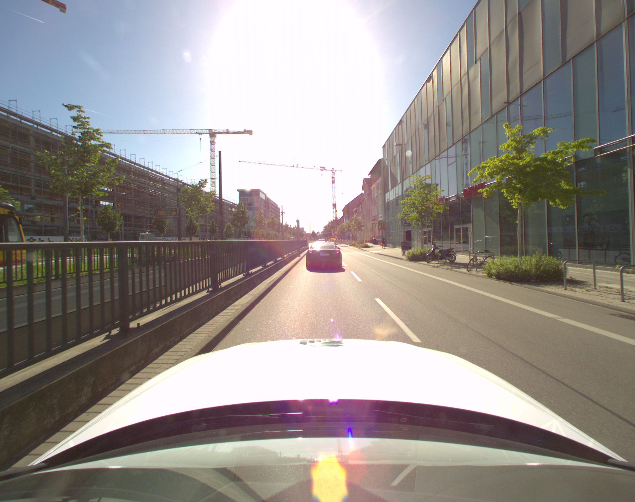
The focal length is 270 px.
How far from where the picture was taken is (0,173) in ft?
123

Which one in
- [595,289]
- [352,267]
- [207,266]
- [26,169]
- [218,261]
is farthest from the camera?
[26,169]

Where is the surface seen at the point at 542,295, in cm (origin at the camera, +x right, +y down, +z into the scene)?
(613, 120, 732)

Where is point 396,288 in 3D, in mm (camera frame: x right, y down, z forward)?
(2466, 1155, 8366)

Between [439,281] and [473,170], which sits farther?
[473,170]

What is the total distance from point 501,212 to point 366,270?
33.8ft

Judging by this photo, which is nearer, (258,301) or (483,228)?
(258,301)

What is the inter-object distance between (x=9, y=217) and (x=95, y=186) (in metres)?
5.97

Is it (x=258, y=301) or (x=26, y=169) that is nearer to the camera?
(x=258, y=301)

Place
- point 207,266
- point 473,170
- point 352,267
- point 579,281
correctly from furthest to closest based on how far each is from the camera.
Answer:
point 352,267 > point 473,170 > point 579,281 > point 207,266

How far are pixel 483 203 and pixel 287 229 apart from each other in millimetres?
54833

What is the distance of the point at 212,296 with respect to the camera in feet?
16.0

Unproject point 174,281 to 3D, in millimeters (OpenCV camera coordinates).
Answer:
(-2137, 455, 3998)

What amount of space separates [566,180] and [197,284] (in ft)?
42.0

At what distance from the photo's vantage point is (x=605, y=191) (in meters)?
8.42

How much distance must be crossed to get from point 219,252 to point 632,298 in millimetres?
9946

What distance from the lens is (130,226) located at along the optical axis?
6825 cm

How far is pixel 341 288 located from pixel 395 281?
2275 mm

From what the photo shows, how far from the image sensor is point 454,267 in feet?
45.3

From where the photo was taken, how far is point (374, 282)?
31.2 feet

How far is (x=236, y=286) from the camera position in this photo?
6.20m

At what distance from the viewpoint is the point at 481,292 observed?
7669 millimetres

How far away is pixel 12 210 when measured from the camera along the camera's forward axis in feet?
40.2
